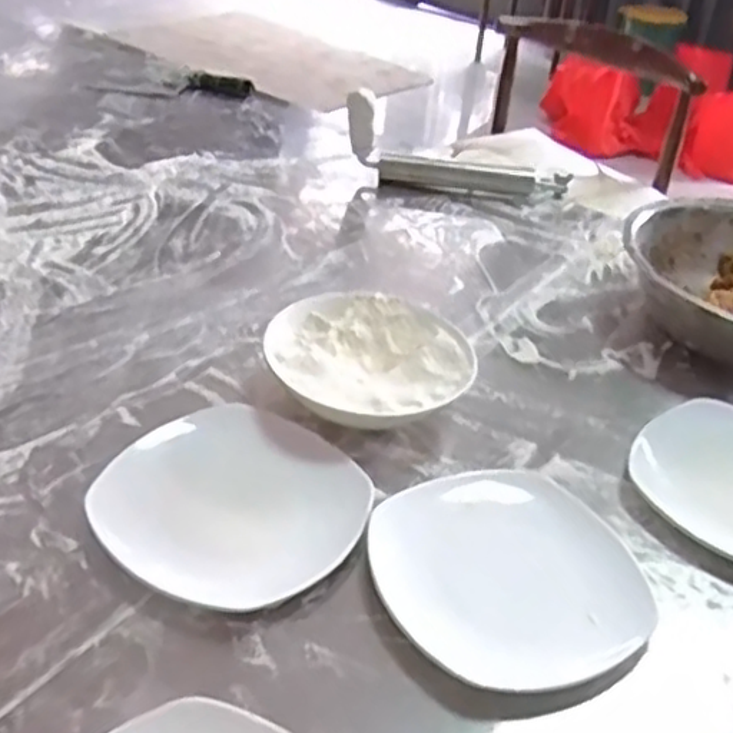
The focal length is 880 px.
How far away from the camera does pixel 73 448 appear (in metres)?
0.655

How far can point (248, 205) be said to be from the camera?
1.007 m

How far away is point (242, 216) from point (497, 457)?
1.479 ft

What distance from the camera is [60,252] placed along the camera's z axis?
89.3 centimetres

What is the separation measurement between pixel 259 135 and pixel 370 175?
0.626 ft

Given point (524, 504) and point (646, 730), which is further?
point (524, 504)

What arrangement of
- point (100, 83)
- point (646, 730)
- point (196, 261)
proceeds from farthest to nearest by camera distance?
point (100, 83), point (196, 261), point (646, 730)

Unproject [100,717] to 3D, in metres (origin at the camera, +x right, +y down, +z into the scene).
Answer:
(-0.148, 0.195, 0.490)

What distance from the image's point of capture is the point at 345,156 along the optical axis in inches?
44.68

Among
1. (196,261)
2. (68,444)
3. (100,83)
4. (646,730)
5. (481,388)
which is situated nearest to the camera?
(646,730)

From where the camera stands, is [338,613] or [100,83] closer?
[338,613]

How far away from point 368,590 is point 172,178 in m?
0.643

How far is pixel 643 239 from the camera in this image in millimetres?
906

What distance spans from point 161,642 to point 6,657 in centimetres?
8.8

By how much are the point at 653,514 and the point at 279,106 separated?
2.757 feet

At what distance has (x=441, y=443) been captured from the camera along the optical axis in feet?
2.328

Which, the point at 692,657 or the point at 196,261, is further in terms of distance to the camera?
the point at 196,261

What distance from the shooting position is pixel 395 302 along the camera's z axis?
2.515 feet

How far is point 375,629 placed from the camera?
0.556 meters

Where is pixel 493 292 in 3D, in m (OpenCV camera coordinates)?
(0.131, -0.076, 0.900)

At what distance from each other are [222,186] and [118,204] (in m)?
0.125

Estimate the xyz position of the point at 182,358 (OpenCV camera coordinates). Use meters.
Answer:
(-0.159, -0.007, 0.756)

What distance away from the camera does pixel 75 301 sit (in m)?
0.818
